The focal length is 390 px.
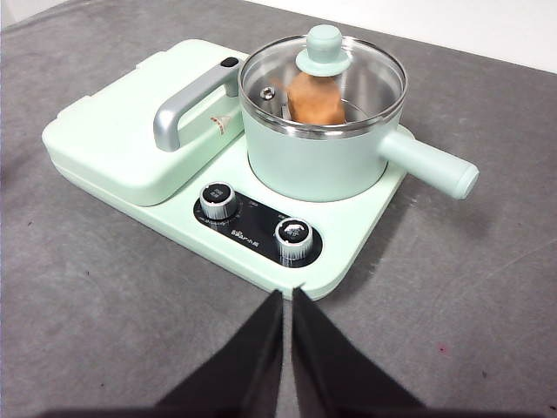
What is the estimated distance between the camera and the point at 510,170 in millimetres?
485

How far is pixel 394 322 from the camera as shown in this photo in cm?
36.1

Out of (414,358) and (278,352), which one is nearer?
(278,352)

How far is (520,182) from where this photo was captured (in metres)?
0.471

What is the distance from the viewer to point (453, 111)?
1.853 feet

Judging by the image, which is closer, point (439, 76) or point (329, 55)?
point (329, 55)

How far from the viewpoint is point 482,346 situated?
0.345 metres

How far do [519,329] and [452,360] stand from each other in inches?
2.86

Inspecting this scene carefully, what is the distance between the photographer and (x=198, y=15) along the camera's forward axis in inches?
30.94

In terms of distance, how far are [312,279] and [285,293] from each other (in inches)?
1.02

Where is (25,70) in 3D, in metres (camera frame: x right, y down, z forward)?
(-0.436, -0.231, 0.659)

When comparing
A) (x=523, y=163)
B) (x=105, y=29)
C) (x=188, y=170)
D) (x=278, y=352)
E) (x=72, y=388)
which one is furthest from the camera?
(x=105, y=29)

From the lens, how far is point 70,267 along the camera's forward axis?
15.97 inches

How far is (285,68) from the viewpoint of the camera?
399mm

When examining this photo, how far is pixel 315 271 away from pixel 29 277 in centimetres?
29.3

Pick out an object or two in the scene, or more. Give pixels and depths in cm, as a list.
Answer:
- grey worktop (104, 331): 36.0 cm
- lid (325, 81): 35.6 cm
- curved grey handle (193, 92): 39.0 cm
- potatoes (316, 101): 36.0 cm

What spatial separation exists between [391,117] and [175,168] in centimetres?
20.7

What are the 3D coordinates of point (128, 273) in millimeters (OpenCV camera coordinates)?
(-159, 67, 399)
